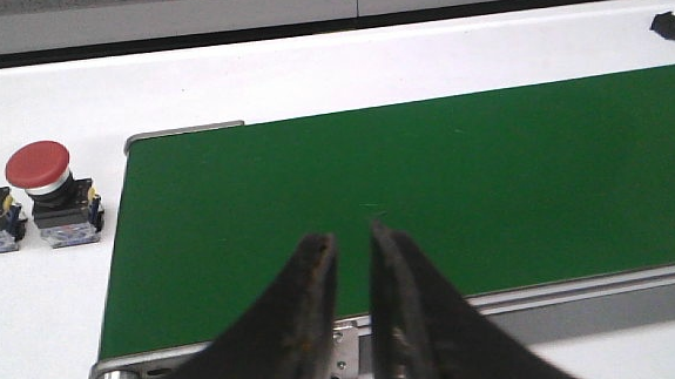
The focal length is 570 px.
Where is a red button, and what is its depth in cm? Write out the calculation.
Pixel: (38, 163)
Edge pixels: (7, 164), (67, 164)
Span in pixels = 67 - 7 = 60 px
Actual span ~ 3.7 cm
Depth = focal length * actual span / span in pixels = 570 * 3.7 / 60 = 35.1 cm
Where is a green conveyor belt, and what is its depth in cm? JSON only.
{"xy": [593, 175], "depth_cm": 34.9}
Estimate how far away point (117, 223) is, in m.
0.341
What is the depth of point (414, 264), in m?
0.100
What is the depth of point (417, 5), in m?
0.577
